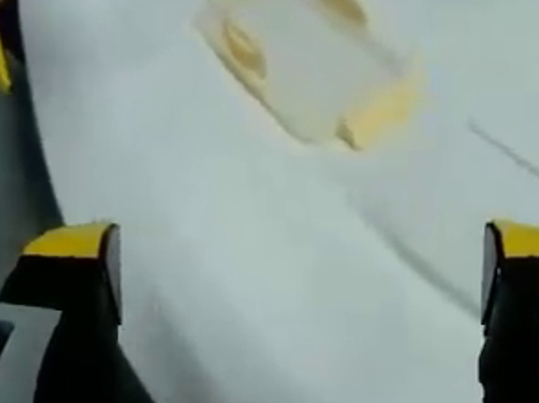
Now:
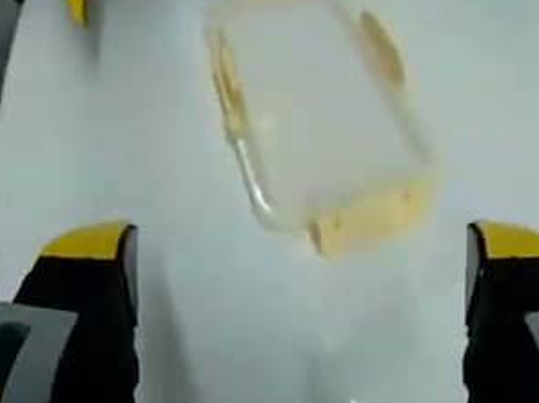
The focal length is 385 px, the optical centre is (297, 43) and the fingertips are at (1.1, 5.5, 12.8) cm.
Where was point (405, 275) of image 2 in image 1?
[423, 144]
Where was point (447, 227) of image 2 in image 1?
[439, 107]
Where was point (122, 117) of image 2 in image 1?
[155, 105]
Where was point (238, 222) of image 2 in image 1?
[278, 146]
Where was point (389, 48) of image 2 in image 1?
[347, 1]
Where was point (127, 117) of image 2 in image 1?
[160, 104]
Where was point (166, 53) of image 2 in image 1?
[170, 54]
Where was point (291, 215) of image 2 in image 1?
[322, 130]
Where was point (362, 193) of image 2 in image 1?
[367, 102]
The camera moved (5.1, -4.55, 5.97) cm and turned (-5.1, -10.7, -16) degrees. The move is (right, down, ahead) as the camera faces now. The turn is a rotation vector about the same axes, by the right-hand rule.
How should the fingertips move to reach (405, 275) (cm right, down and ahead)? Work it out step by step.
Match in image 1: (423, 144)
Lens distortion: too large to triangulate
Depth by eye ≈ 16.5 cm
Right of the camera ≈ 5.5 cm
Down from the camera ≈ 11.8 cm
Offset = (right, down, depth) − fingertips = (5.5, 11.8, 16.5) − (1.1, 5.5, 12.8) = (4.4, 6.3, 3.7) cm
Between the fingers? no
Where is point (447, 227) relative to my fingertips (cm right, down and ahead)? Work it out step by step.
Match in image 1: (439, 107)
Lens distortion: too large to triangulate
Depth by eye ≈ 18.4 cm
Right of the camera ≈ 8.3 cm
Down from the camera ≈ 10.2 cm
Offset = (right, down, depth) − fingertips = (8.3, 10.2, 18.4) − (1.1, 5.5, 12.8) = (7.2, 4.7, 5.6) cm
Between the fingers? no
